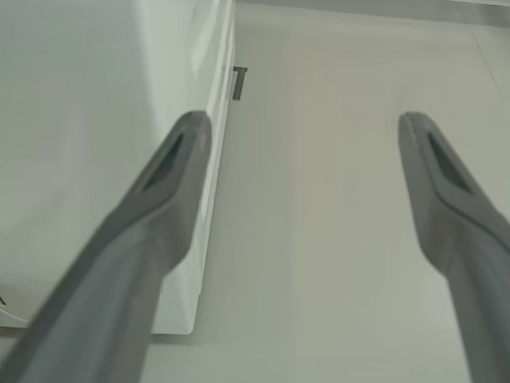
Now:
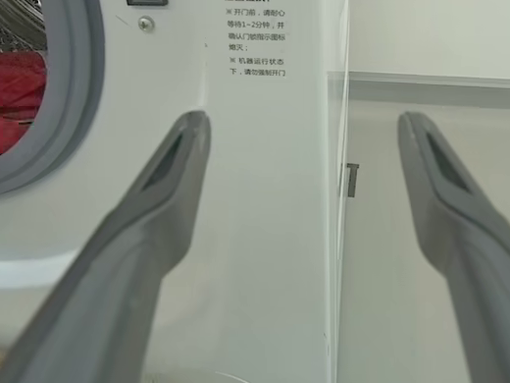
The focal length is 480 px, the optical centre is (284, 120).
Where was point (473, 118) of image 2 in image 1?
[362, 25]
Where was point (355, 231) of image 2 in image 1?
[237, 135]
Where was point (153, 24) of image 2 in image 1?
out of view
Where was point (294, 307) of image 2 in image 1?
hidden
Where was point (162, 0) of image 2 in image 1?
out of view
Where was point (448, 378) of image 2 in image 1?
[316, 274]
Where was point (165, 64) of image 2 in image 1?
out of view
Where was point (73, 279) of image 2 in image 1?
on the gripper
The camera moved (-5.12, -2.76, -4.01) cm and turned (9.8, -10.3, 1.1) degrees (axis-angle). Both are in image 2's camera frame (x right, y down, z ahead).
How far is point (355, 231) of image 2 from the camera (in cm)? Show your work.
In image 1: (237, 135)
Lens distortion: small
Corrected for the turn = (237, 135) rotated by (-9.8, 10.3, -1.1) degrees = (325, 219)
Disparity in x = 325 - 355 = -30 px
Pixels from centre = 325 - 284 = 41 px
Depth = (focal length × move right - pixels from centre × move ahead) / disparity = (480 × (-5.12) - 41 × (-4.01)) / (-30) = (-2457.6 - (-164.41)) / (-30) = -2293.19 / (-30) = 76.4 cm
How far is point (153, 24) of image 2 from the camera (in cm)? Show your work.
In image 1: out of view, so can't triangulate
Depth by eye ≈ 27.1 cm
